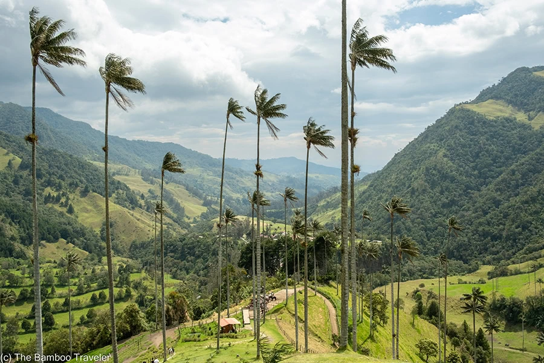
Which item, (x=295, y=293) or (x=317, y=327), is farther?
(x=317, y=327)

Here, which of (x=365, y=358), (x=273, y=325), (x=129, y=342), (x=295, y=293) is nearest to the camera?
(x=365, y=358)

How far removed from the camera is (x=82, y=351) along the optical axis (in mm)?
61406

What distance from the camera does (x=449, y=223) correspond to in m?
48.2

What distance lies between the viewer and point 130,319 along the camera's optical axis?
202 ft

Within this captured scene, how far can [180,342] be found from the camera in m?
41.7

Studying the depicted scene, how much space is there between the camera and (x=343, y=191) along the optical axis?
18.7m

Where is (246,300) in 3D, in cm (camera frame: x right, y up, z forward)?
(-477, -2258, 6325)

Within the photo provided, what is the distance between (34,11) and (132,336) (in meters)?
58.4

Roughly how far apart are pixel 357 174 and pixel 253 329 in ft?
92.7

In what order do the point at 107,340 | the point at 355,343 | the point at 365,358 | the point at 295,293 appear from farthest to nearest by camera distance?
the point at 107,340 → the point at 295,293 → the point at 355,343 → the point at 365,358

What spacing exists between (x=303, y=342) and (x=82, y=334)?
57291mm

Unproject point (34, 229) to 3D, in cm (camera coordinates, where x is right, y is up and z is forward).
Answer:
(-1271, -257, 1778)

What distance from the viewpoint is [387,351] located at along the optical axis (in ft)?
178

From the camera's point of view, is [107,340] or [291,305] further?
[107,340]

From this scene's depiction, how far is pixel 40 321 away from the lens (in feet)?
54.9

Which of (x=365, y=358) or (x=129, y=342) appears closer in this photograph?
(x=365, y=358)

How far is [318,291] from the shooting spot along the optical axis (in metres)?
67.9

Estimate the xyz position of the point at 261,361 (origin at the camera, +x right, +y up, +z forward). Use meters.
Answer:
(-0.79, -13.45, 24.89)

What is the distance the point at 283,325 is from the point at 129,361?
1914 centimetres

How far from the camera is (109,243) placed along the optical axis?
752 inches

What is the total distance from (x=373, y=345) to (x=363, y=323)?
6.55 meters

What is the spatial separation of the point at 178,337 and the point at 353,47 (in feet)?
135
